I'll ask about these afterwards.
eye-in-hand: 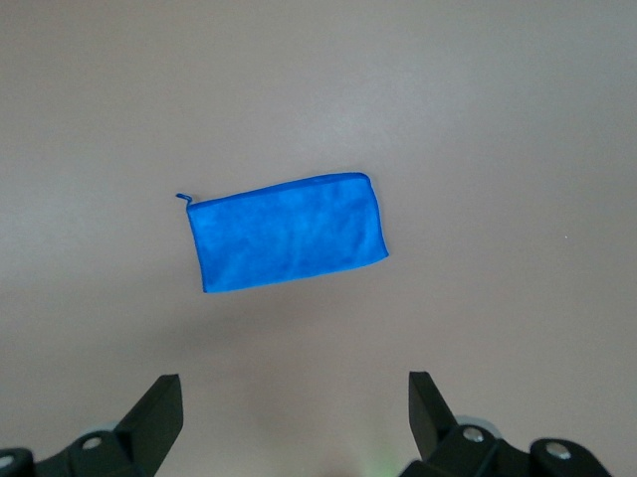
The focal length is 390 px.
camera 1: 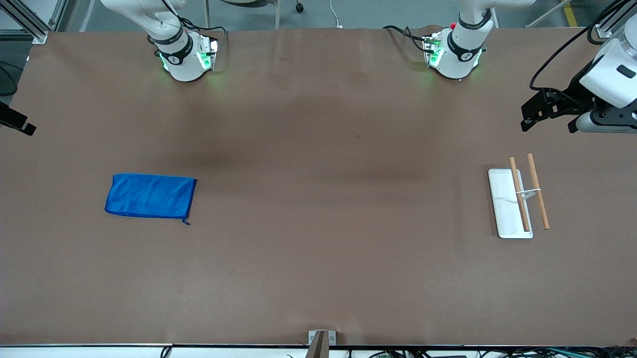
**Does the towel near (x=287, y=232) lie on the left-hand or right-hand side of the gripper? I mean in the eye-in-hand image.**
Left

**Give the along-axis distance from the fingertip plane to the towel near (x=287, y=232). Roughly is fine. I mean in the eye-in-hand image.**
445 millimeters

